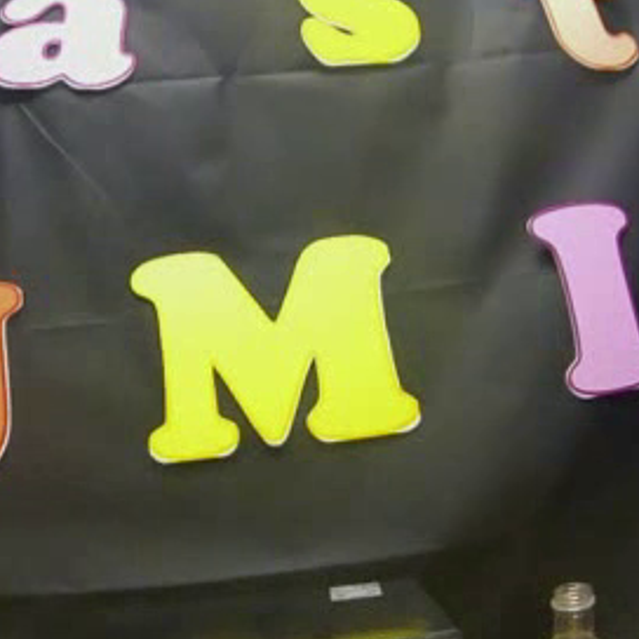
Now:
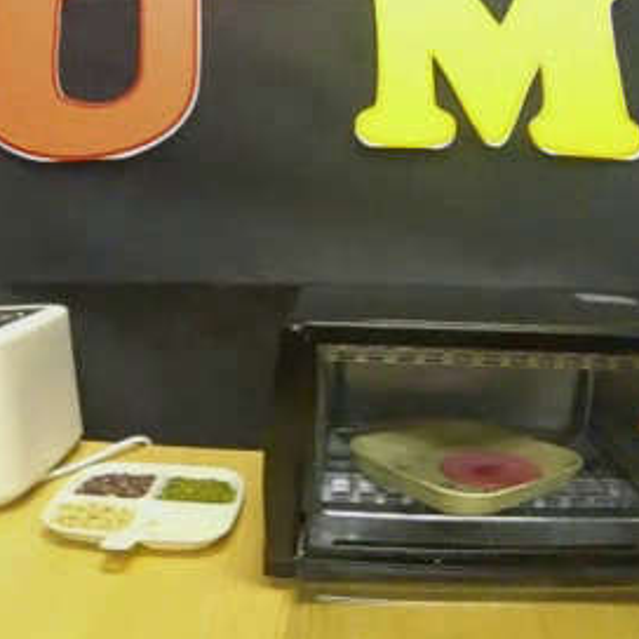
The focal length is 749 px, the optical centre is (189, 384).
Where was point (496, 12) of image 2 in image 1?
[270, 310]
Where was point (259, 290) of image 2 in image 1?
[80, 597]
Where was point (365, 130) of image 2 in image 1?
[158, 448]
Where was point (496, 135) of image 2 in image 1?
[277, 434]
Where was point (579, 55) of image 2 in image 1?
[350, 338]
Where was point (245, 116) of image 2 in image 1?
[53, 443]
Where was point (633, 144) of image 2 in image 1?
[407, 415]
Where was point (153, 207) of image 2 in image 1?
out of view
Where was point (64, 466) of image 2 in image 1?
out of view
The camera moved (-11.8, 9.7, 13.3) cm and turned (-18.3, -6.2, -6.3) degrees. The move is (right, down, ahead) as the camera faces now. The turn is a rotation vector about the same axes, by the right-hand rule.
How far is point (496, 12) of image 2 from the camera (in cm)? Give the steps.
Same point in image 1: (270, 310)
Lens distortion: too large to triangulate
Estimated depth: about 68.2 cm
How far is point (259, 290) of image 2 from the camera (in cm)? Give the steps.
Same point in image 1: (80, 597)
Lens distortion: too large to triangulate
Estimated depth: about 76.2 cm
